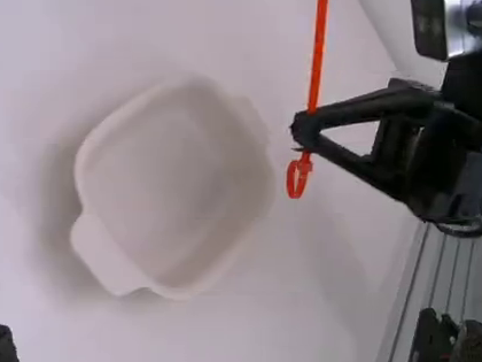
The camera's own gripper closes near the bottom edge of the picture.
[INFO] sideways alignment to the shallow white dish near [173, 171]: left: 2.1 in
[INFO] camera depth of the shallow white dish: 15.8 in
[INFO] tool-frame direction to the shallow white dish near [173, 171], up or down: down
